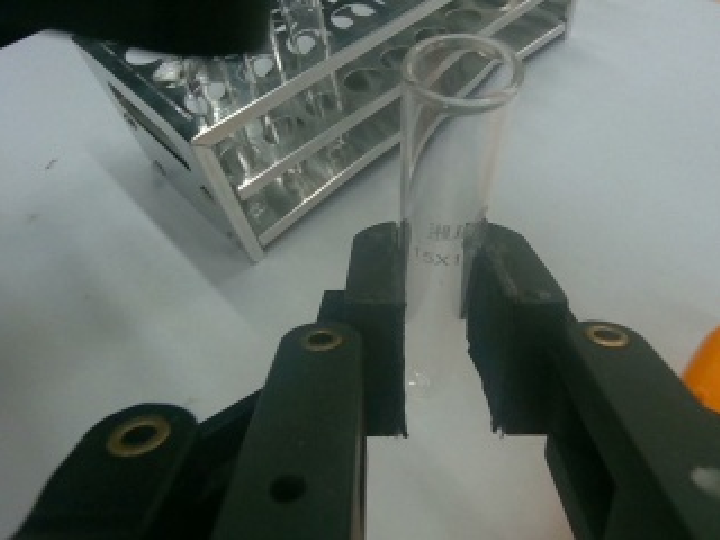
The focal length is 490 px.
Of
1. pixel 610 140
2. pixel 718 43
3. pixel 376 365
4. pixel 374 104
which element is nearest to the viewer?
pixel 376 365

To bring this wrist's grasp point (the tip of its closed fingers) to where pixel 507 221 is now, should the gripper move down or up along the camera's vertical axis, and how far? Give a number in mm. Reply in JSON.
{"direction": "up", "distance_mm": 29}

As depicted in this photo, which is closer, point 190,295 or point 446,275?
point 446,275

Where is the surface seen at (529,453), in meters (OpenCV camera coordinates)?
(0.059, 0.063, 0.164)

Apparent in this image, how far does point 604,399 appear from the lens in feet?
0.194

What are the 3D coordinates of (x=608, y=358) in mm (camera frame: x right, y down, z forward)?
(35, 13, 66)

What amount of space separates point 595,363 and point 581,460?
0.57 inches

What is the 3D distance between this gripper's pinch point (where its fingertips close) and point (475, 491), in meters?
0.086

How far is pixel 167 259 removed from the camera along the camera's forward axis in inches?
9.35

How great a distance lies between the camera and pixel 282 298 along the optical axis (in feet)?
0.710

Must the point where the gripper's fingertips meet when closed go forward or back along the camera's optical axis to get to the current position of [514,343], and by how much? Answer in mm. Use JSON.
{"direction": "back", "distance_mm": 35}

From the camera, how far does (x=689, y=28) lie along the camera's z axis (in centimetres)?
29.0

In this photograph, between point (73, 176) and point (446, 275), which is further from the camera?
point (73, 176)

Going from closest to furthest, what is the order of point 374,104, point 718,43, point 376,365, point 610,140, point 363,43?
point 376,365, point 363,43, point 374,104, point 610,140, point 718,43

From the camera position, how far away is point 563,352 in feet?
0.239

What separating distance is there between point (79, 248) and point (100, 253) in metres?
0.012

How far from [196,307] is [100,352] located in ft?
0.139

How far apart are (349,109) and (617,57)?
18.2cm

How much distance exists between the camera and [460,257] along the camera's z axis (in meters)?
0.089

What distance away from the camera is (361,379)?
0.217ft

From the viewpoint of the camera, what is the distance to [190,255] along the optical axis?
23.8 centimetres

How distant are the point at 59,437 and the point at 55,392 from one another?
2.0 cm

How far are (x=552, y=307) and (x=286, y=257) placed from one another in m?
0.167

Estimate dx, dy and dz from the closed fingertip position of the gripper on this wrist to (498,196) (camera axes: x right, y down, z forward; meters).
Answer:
(0.049, -0.042, 0.121)

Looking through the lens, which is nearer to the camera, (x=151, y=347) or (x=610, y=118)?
(x=151, y=347)

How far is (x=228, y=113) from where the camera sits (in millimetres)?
177

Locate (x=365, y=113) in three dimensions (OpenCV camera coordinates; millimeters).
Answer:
(3, -70, 221)
